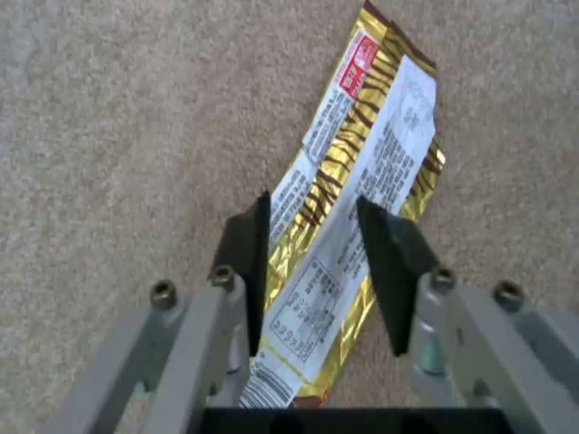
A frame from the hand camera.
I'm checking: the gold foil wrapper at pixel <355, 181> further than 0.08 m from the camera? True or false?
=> True
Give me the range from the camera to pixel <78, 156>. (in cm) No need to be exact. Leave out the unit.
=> 18
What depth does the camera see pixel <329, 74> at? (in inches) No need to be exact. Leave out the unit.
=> 7
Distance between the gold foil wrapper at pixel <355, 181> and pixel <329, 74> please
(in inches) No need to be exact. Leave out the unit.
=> 2
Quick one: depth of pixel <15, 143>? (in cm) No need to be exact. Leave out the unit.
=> 18
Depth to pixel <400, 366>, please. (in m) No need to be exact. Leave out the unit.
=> 0.16
